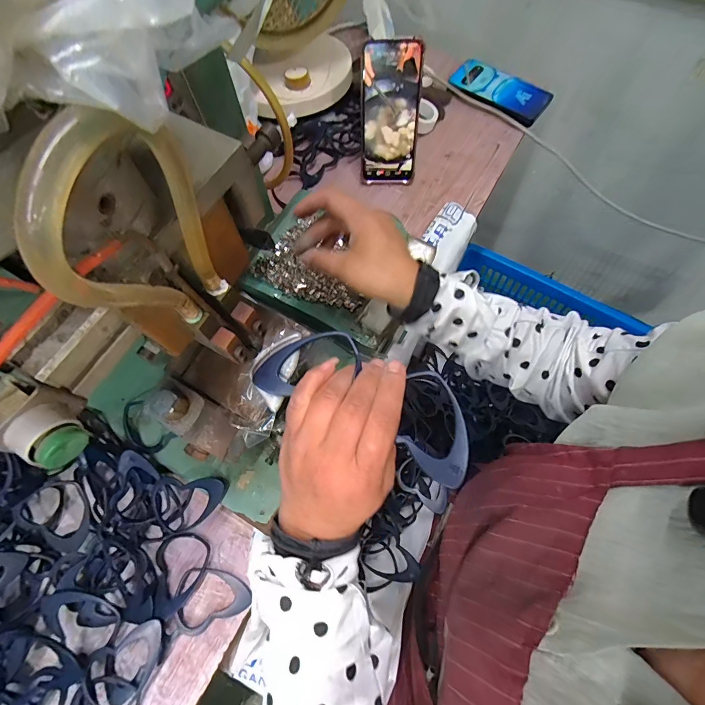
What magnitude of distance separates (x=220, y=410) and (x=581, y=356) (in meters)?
0.302

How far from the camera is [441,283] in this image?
31.6 cm

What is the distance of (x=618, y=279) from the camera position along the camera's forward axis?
1.153 metres

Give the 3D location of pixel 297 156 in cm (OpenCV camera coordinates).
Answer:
(-8.5, -30.3, 57.7)

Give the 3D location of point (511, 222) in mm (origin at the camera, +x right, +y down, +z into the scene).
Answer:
(466, -381, 1091)

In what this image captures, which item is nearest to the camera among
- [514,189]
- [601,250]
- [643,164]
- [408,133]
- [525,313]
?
[525,313]

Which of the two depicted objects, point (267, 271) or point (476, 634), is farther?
point (267, 271)

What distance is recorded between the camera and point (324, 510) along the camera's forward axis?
0.236 metres

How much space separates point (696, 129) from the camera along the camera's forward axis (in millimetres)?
695

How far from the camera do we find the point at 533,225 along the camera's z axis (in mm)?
1079

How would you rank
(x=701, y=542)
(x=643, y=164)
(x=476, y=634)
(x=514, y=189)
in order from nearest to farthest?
(x=701, y=542) → (x=476, y=634) → (x=643, y=164) → (x=514, y=189)

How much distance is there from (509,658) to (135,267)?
26.6cm

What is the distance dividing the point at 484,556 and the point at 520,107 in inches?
26.16

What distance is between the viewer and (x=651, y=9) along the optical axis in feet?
2.180

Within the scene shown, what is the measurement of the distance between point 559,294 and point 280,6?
0.774 meters

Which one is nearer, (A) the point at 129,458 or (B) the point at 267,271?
(A) the point at 129,458

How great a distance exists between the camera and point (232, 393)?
26.6cm

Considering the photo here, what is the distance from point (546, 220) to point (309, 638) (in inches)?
44.46

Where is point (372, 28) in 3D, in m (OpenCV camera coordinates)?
(0.034, -0.562, 0.648)

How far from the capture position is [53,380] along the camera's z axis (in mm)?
153

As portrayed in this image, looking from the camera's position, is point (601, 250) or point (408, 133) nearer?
point (408, 133)

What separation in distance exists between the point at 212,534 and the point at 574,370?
39.9 cm

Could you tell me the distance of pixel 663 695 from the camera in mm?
159
